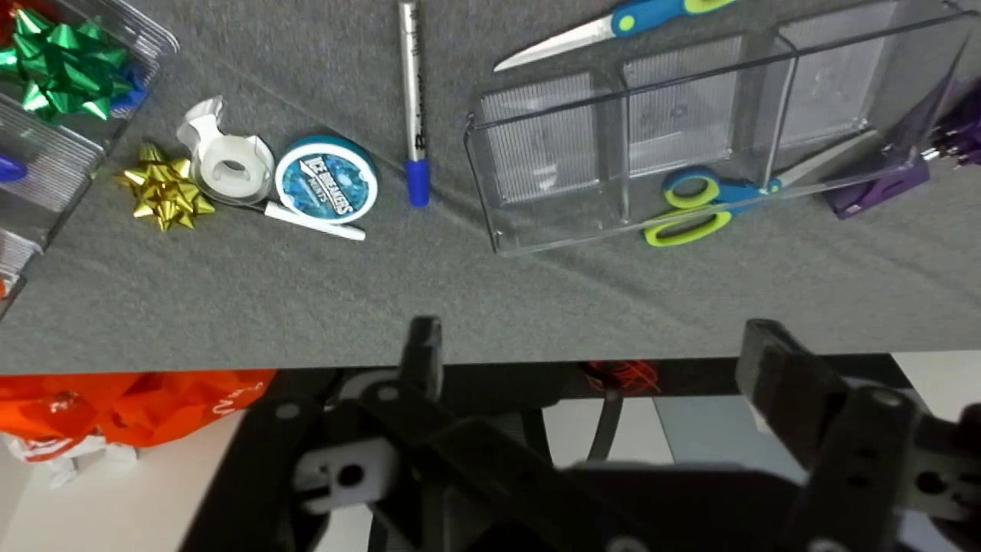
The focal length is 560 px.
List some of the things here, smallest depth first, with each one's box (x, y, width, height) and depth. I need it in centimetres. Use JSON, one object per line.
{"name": "green gift bow", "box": [0, 10, 133, 111], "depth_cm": 34.2}
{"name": "clear plastic divided tray", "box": [0, 0, 179, 315], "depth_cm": 38.7}
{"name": "silver blue marker", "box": [399, 0, 31, 208], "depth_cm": 43.8}
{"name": "round blue mint container", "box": [274, 136, 104, 88], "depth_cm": 44.3}
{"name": "clear plastic divided tray", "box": [465, 0, 512, 255], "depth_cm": 46.2}
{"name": "blue green scissors", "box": [644, 130, 230, 118], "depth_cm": 49.4}
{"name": "purple stapler", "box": [825, 157, 105, 63], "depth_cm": 50.5}
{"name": "red plastic bag", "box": [0, 370, 276, 82], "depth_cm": 146.2}

